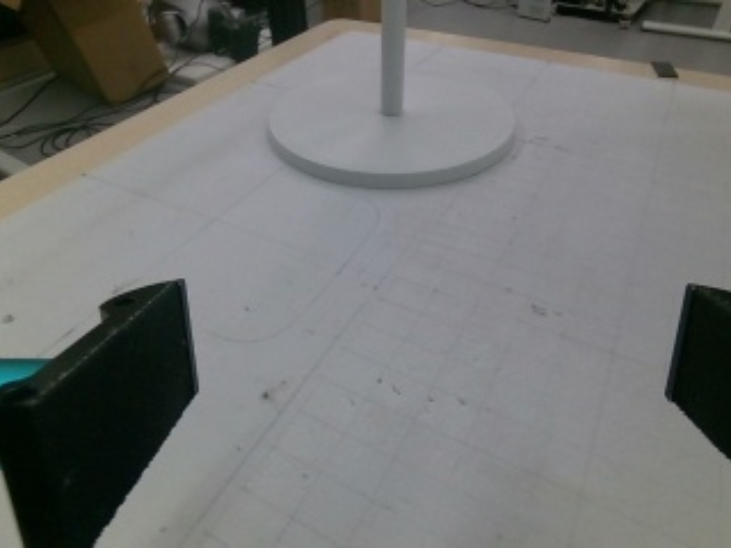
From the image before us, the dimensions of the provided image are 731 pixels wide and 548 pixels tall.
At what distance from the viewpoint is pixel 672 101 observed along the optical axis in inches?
18.32

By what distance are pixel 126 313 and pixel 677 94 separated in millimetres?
560

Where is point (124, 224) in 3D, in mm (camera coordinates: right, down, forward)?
(-159, -32, 332)

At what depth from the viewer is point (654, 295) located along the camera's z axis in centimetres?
27.1

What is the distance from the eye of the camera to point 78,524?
2.42 inches

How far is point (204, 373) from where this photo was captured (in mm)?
238

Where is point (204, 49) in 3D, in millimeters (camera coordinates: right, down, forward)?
(-724, -1014, 2249)

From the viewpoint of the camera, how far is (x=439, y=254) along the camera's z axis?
0.301 metres

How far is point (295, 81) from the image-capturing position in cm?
51.4

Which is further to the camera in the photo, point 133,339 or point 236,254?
point 236,254

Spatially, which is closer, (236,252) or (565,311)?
(565,311)

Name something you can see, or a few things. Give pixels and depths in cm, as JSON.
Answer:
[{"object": "white stand", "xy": [389, 142], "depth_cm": 38.5}]

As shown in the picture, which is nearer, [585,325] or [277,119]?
[585,325]

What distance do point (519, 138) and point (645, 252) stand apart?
15.7 centimetres

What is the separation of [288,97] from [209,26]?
2072 millimetres

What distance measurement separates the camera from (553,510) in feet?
0.612

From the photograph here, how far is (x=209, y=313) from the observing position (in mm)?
269

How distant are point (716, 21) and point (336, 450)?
3252mm
